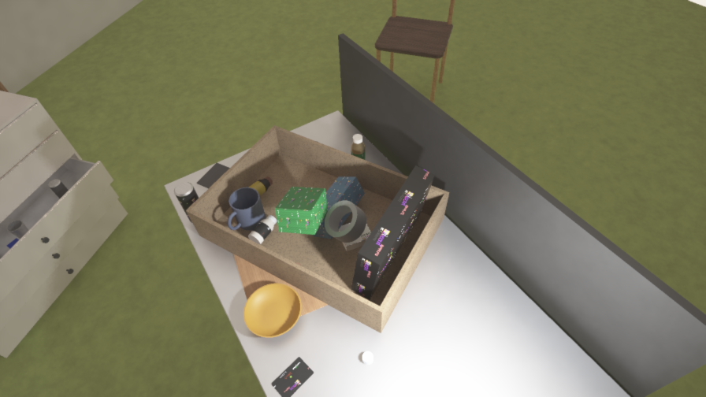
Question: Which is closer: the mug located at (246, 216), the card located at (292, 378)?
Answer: card

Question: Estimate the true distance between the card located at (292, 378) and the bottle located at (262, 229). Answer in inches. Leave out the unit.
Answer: 16.2

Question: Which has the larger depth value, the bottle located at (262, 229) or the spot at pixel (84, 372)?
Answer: spot at pixel (84, 372)

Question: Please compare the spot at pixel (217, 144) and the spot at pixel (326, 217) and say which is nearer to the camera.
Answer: spot at pixel (326, 217)

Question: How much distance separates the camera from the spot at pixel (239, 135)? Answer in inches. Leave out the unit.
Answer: 110.6

